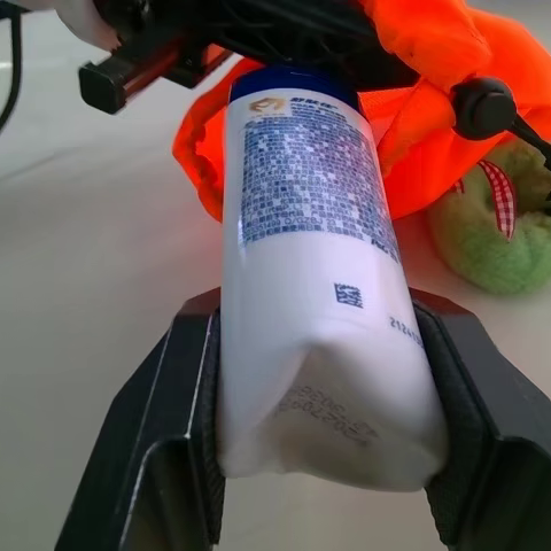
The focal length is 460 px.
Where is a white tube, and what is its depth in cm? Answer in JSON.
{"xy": [308, 286], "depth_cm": 6.7}
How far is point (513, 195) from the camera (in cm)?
16.5
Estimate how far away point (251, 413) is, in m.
0.062
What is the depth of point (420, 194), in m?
0.162
